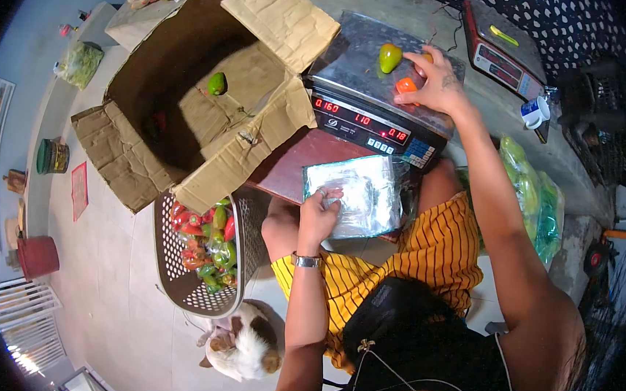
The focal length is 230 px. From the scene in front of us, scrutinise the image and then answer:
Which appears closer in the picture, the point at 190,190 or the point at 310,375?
the point at 310,375

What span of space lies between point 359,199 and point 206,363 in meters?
0.917

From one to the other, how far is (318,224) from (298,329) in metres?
0.214

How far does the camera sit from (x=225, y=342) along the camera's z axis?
712mm

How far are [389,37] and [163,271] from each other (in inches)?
36.15

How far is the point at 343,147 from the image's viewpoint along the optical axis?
0.529m

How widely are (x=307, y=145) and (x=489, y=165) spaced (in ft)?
1.290

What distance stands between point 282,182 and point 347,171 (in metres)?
0.152

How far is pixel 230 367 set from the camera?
65.0cm

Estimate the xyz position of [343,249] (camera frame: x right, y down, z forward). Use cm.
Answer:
(14.4, 25.3, 102.6)

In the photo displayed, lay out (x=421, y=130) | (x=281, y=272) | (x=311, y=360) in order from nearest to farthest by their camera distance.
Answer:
(x=311, y=360) < (x=421, y=130) < (x=281, y=272)

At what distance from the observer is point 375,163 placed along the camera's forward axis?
0.504 meters

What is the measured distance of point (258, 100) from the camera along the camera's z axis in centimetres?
52.5

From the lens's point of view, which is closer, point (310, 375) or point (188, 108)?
point (310, 375)

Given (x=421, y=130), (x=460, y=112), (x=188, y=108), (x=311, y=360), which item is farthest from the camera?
(x=188, y=108)

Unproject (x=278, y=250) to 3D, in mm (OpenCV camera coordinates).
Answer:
(-74, 119, 479)

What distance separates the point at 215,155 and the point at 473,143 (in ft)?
1.429

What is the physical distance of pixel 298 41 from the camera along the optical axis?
13.43 inches

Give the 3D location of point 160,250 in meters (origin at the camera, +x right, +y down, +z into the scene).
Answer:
(-0.487, 0.180, 0.589)

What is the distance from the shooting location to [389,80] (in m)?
0.412

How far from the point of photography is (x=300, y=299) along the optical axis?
403 millimetres

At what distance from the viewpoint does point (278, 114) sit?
396 mm

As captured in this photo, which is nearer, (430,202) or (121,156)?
(121,156)
